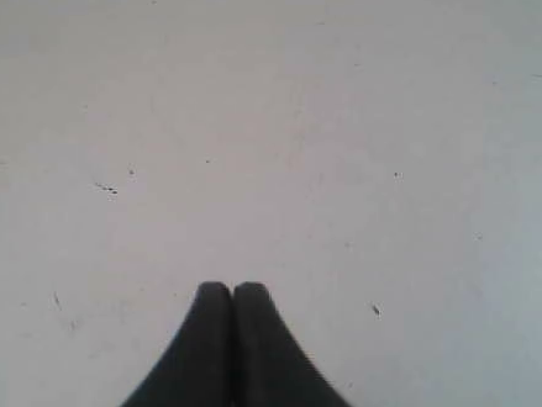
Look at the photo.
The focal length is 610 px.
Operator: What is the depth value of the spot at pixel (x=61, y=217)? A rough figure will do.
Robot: about 30 cm
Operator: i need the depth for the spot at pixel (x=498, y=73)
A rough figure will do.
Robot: about 38 cm
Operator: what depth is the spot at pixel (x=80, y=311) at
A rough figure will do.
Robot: about 27 cm
